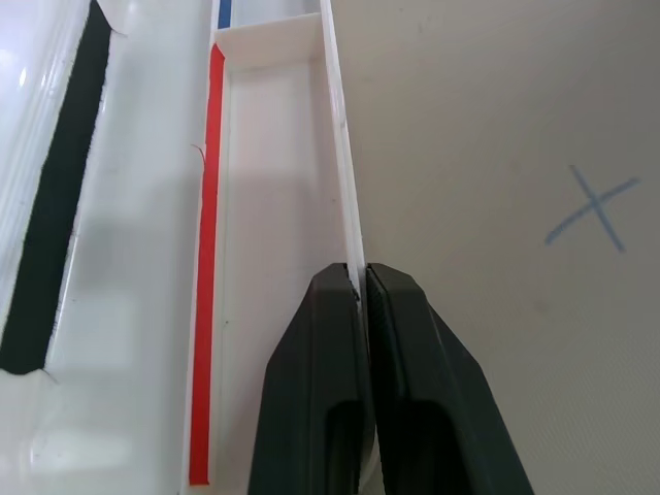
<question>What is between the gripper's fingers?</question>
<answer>The thin white side wall of the container is between the gripper's fingers.</answer>
<question>distance camera the blue cross near (594, 201)
Say it as you would aloud.</question>
<answer>eleven centimetres</answer>
<question>Where along the depth axis is the spot at (503, 72), counting from the camera? Say it as you would aloud.</question>
<answer>thirteen centimetres</answer>
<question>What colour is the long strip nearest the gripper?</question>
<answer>It is red.</answer>
<question>Estimate how far from the lens the spot at (499, 114) is. Say it as you would aloud.</question>
<answer>thirteen centimetres</answer>
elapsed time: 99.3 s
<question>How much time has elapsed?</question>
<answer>The elapsed time is 99.3 s.</answer>
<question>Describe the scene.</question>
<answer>A black two-fingered gripper is closed around the thin wall of a white open container, which has a strip of coloured tape along its opposite edge. Another white container with a dark strip is on the left. On the right is a plain beige surface with a cross marked on it.</answer>
